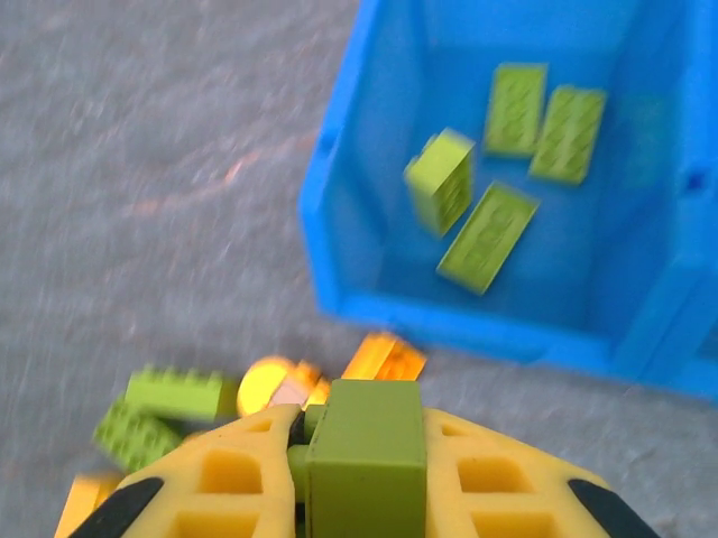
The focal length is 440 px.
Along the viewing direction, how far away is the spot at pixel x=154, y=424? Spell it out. Twenty-seven centimetres
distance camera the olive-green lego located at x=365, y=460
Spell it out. Six centimetres
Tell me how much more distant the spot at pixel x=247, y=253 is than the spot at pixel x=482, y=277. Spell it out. Six centimetres
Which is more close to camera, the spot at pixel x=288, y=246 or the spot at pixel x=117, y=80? The spot at pixel x=288, y=246
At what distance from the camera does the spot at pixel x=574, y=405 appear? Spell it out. Twenty-four centimetres
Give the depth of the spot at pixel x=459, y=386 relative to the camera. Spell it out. Twenty-six centimetres
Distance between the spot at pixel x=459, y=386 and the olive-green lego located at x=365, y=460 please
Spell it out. Twenty-one centimetres
